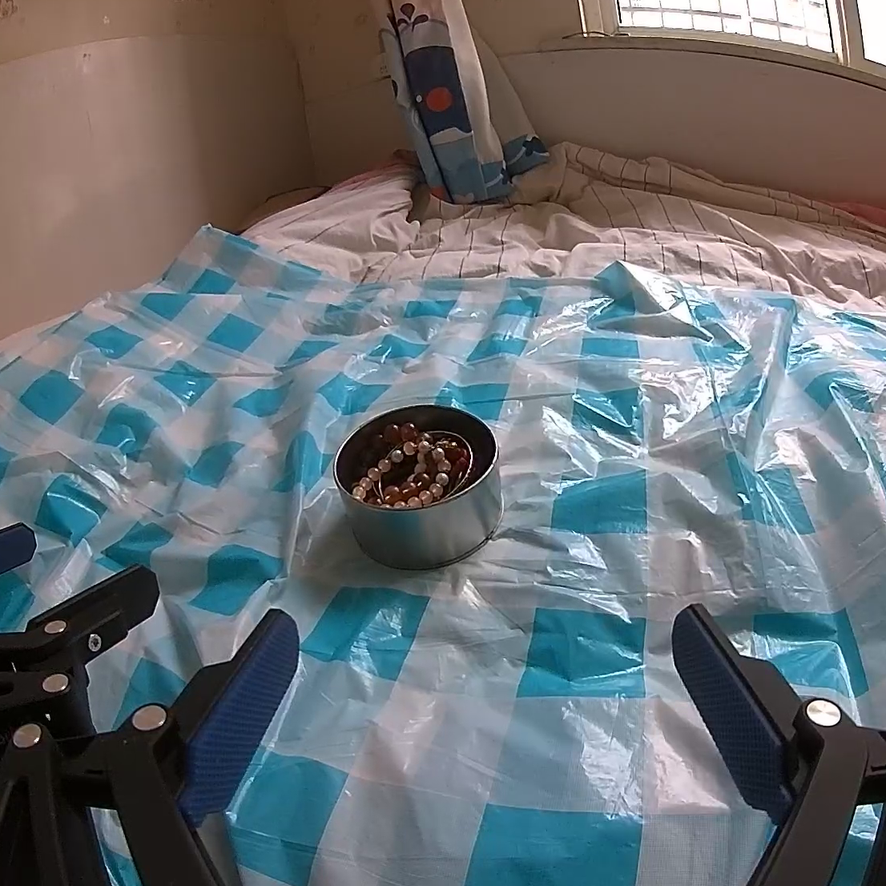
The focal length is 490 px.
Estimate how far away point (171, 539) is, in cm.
30.2
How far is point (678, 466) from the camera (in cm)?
30.4
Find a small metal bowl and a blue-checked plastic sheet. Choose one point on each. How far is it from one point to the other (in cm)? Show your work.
Small metal bowl: pixel (436, 535), depth ≈ 26.5 cm
Blue-checked plastic sheet: pixel (485, 784), depth ≈ 16.1 cm
Difference across the image ≈ 8.9 cm
Depth difference = 26.5 - 16.1 = 10.4 cm
Total distance = √(difference across the image² + depth difference²) = √(8.9² + 10.4²) = 13.7 cm
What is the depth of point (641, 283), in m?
0.53
